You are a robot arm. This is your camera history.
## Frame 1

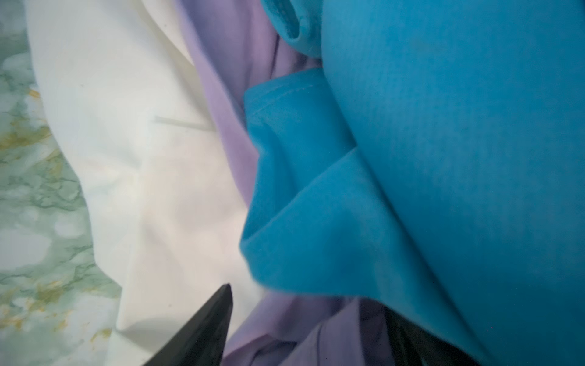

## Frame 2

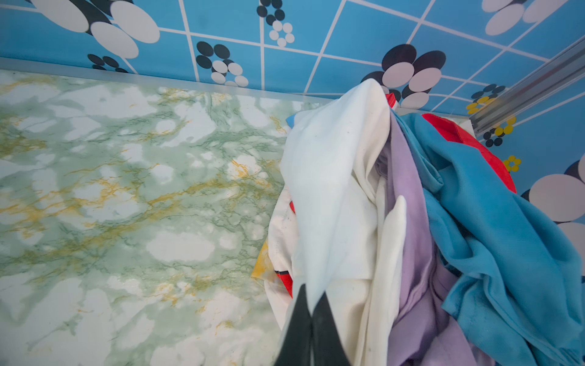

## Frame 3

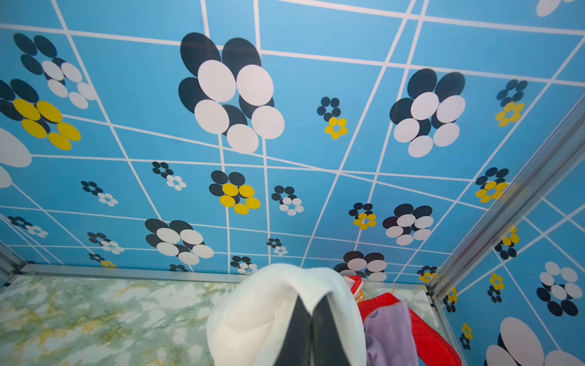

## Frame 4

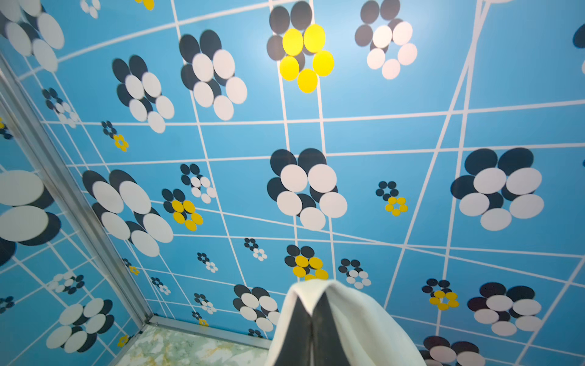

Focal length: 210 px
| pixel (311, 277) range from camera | 0.494m |
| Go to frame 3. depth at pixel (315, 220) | 0.475m |
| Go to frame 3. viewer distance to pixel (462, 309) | 0.534m |
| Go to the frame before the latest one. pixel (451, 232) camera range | 0.488m |
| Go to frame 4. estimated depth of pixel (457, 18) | 0.258m |
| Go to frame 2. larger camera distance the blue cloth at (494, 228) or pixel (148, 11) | Pixel (148, 11) |
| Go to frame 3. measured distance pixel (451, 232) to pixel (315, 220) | 0.324m |
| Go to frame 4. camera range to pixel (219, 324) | 0.671m |
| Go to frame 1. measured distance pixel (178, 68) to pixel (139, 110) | 0.032m |
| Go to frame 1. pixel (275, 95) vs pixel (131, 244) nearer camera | Pixel (275, 95) |
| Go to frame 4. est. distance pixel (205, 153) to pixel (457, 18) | 0.457m |
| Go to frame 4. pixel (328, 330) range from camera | 0.065m |
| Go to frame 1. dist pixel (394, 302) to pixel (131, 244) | 0.162m |
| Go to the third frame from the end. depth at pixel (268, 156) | 0.340m |
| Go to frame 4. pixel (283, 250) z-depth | 0.481m |
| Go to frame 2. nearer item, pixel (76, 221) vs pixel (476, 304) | Pixel (476, 304) |
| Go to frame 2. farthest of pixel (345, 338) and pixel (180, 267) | Pixel (180, 267) |
